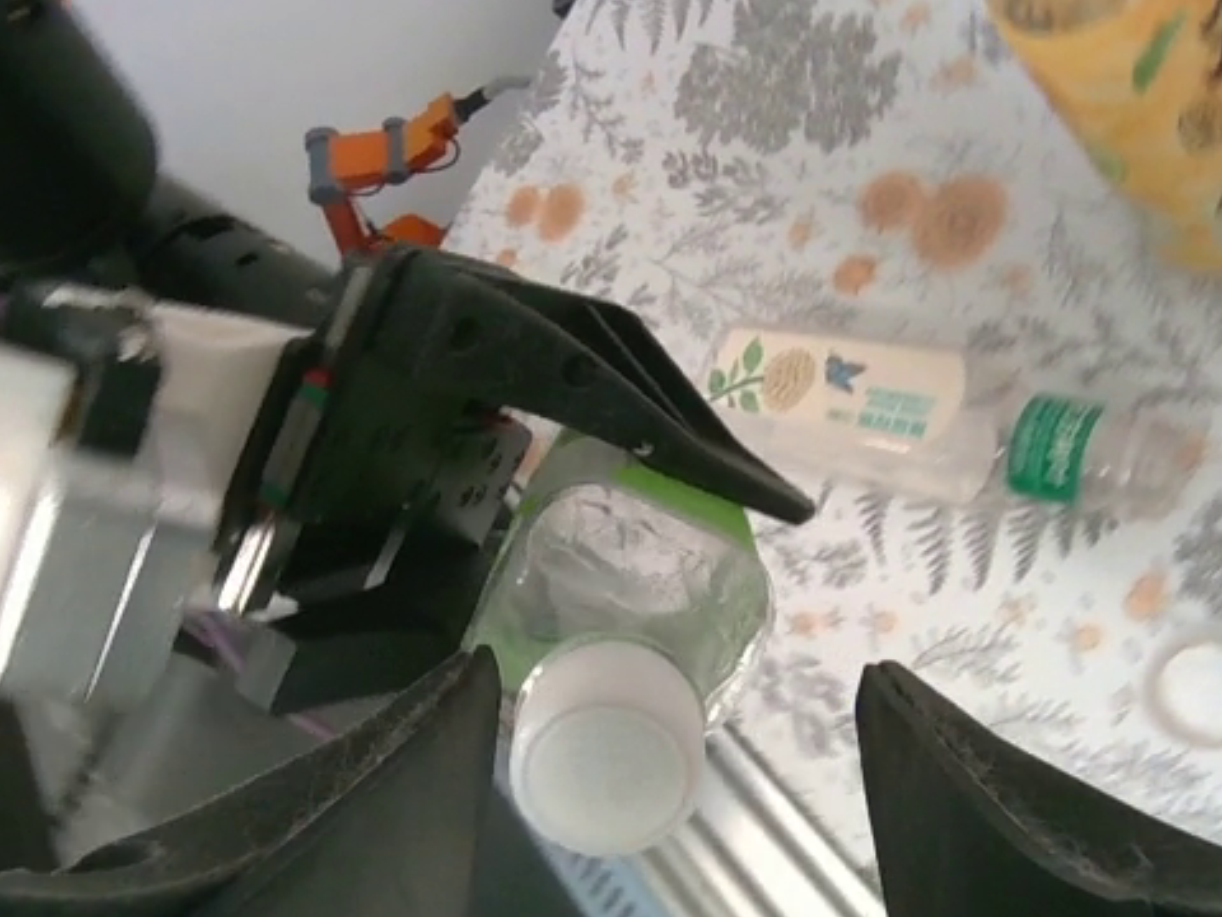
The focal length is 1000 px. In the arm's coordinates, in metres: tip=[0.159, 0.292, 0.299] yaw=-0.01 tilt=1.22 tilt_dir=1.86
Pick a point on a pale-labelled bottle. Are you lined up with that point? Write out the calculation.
Pale-labelled bottle: pixel (849, 398)
Going straight down, the gripper lands at: (1177, 751)
Error right in the picture ≈ -0.094 m
Error up in the picture ≈ 0.141 m
Picture right, in the arm's axes = (cos(yaw), sin(yaw)) = (cos(-0.01), sin(-0.01)) = (1.000, -0.010)
Picture up, in the arm's axes = (-sin(yaw), cos(yaw)) = (0.010, 1.000)
Move = error right · picture right + error up · picture up = -0.094 · (1.000, -0.010) + 0.141 · (0.010, 1.000) = (-0.093, 0.142) m
New position = tip + move = (0.159, 0.292) + (-0.093, 0.142) = (0.066, 0.434) m
Distance to move = √((-0.093)² + 0.142²) = 0.170 m
Lined up (within 0.02 m)? 0.170 ≥ 0.02, so no
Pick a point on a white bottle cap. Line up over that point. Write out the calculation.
White bottle cap: pixel (609, 760)
Going straight down, the gripper lands at: (1177, 751)
Error right in the picture ≈ -0.016 m
Error up in the picture ≈ -0.012 m
Picture right, in the arm's axes = (cos(yaw), sin(yaw)) = (cos(-0.01), sin(-0.01)) = (1.000, -0.010)
Picture up, in the arm's axes = (-sin(yaw), cos(yaw)) = (0.010, 1.000)
Move = error right · picture right + error up · picture up = -0.016 · (1.000, -0.010) + (-0.012) · (0.010, 1.000) = (-0.016, -0.012) m
New position = tip + move = (0.159, 0.292) + (-0.016, -0.012) = (0.143, 0.280) m
Distance to move = √((-0.016)² + (-0.012)²) = 0.02000 m
Already lined up (within 0.02 m)? 0.02000 ≥ 0.02, so no
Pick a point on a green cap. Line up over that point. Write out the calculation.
Green cap: pixel (1052, 449)
Going straight down, the gripper lands at: (1177, 751)
Error right in the picture ≈ -0.020 m
Error up in the picture ≈ 0.108 m
Picture right, in the arm's axes = (cos(yaw), sin(yaw)) = (cos(-0.01), sin(-0.01)) = (1.000, -0.010)
Picture up, in the arm's axes = (-sin(yaw), cos(yaw)) = (0.010, 1.000)
Move = error right · picture right + error up · picture up = -0.020 · (1.000, -0.010) + 0.108 · (0.010, 1.000) = (-0.019, 0.108) m
New position = tip + move = (0.159, 0.292) + (-0.019, 0.108) = (0.140, 0.400) m
Distance to move = √((-0.019)² + 0.108²) = 0.110 m
Already lined up (within 0.02 m)? 0.110 ≥ 0.02, so no
